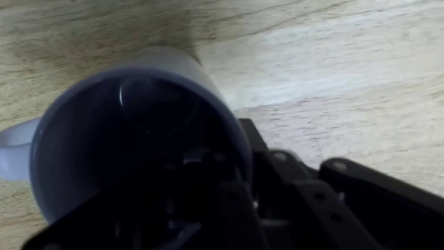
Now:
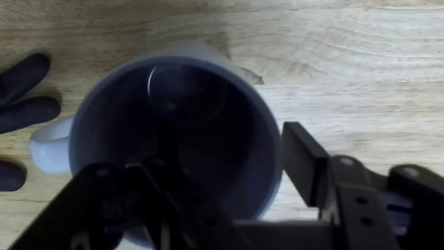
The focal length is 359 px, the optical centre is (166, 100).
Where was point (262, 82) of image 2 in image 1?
hidden
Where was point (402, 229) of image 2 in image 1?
on the gripper
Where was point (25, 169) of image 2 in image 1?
out of view
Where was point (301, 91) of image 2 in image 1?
hidden
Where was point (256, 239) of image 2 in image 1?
on the gripper
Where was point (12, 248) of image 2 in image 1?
on the gripper
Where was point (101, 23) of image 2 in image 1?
hidden
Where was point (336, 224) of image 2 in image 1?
on the gripper
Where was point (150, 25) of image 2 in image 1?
hidden
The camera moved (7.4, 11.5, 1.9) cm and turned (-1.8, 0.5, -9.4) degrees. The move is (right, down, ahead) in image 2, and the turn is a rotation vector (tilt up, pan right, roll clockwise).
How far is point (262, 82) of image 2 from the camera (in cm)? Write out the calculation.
Same point in image 1: hidden, so can't triangulate
Depth ≈ 25.6 cm
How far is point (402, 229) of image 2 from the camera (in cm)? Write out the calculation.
Same point in image 1: it moves with the camera, so can't triangulate
Depth ≈ 11.7 cm
